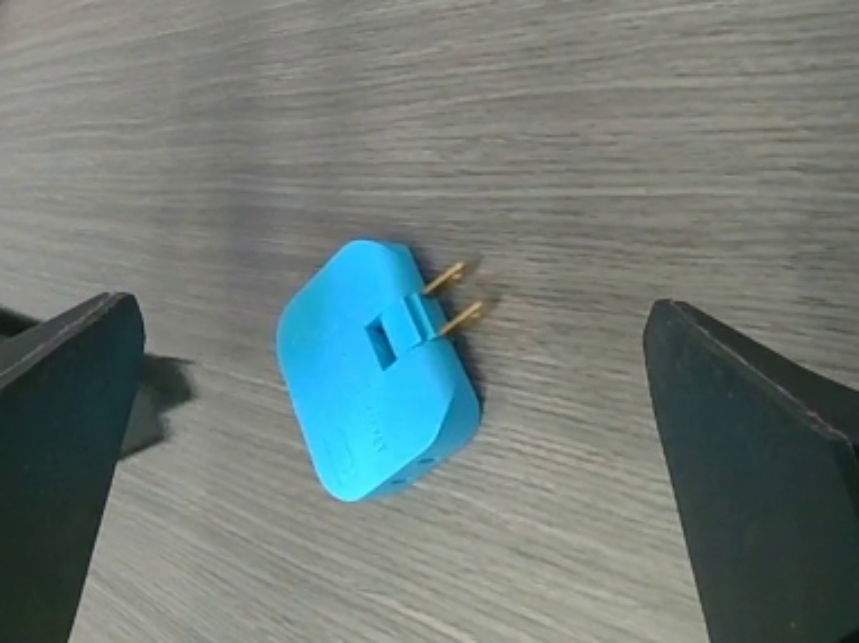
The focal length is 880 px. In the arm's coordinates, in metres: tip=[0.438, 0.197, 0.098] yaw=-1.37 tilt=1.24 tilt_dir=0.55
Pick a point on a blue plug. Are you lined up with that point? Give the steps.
Blue plug: pixel (383, 396)
Going straight down, the gripper lands at: (640, 349)
Error right in the image ≈ -0.069 m
Error up in the image ≈ -0.010 m
Image right, in the arm's axes = (cos(yaw), sin(yaw)) = (cos(-1.37), sin(-1.37)) = (0.199, -0.980)
Image up, in the arm's axes = (-sin(yaw), cos(yaw)) = (0.980, 0.199)
Move = error right × image right + error up × image up = -0.069 × (0.199, -0.980) + (-0.010) × (0.980, 0.199) = (-0.024, 0.066) m
Goal = tip + move = (0.438, 0.197) + (-0.024, 0.066) = (0.414, 0.263) m
Distance to move = √((-0.024)² + 0.066²) = 0.070 m
Lined up (within 0.02 m)? 0.070 ≥ 0.02, so no
